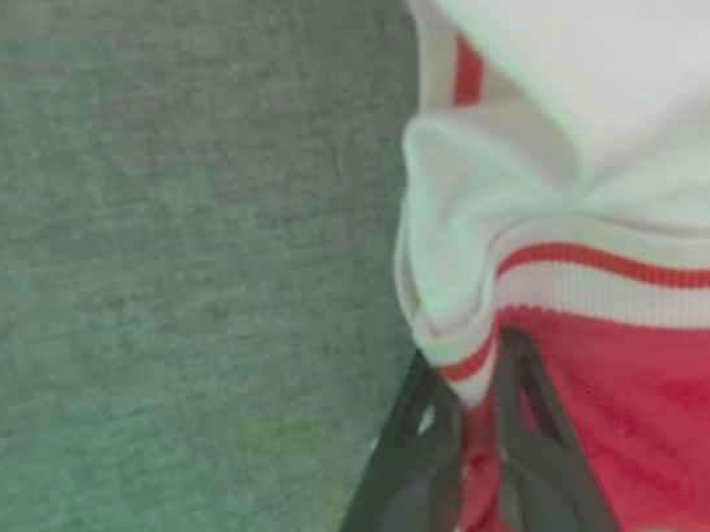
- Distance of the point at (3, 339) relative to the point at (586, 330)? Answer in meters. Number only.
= 0.077
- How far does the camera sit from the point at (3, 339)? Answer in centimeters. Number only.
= 9.0
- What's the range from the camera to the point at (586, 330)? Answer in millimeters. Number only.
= 90
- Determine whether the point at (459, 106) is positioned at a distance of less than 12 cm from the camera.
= Yes.
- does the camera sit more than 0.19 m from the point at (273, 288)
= No.
